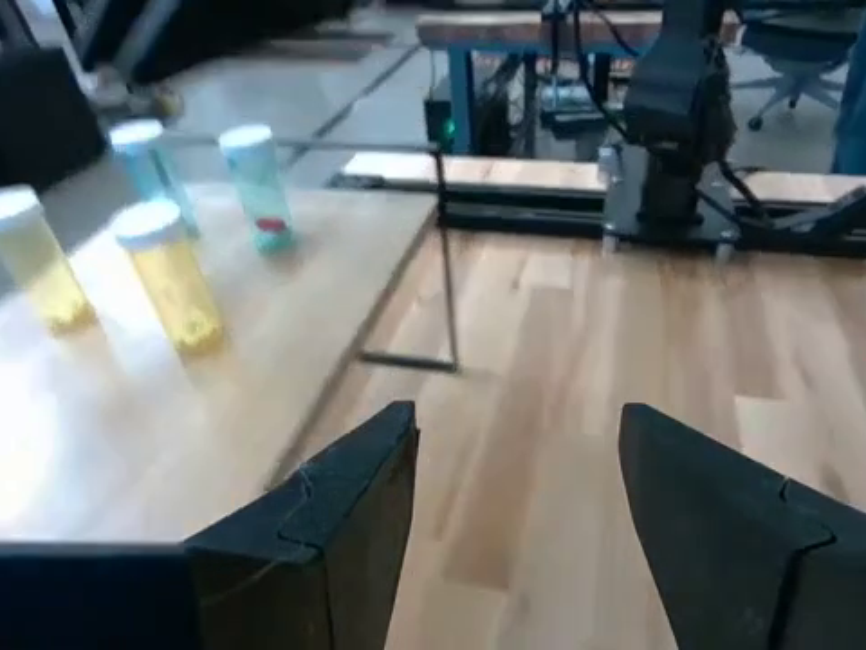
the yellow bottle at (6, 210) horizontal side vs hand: left
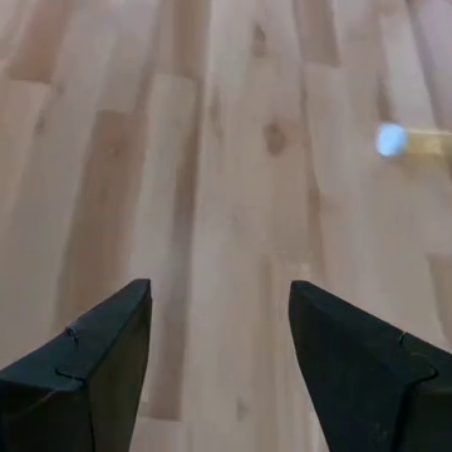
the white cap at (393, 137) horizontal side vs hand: right
